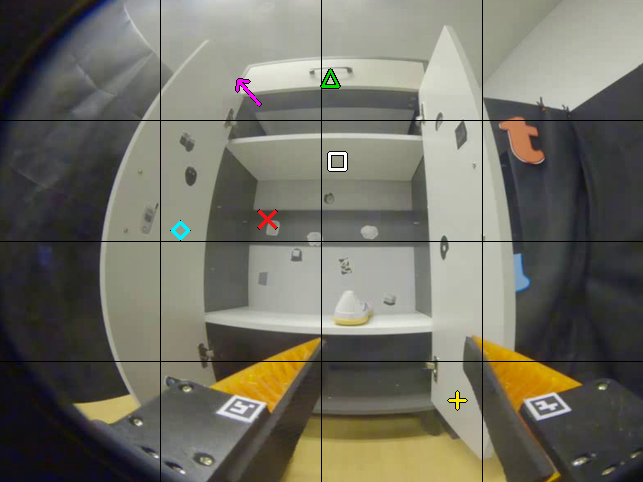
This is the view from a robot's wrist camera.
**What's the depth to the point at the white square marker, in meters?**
0.719

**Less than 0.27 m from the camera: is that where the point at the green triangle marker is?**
No.

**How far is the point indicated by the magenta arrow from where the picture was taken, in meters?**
0.640

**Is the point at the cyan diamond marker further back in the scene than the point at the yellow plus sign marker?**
Yes.

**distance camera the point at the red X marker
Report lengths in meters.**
0.858

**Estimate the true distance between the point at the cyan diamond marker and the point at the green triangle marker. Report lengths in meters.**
0.569

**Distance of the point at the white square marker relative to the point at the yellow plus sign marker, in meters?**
0.700

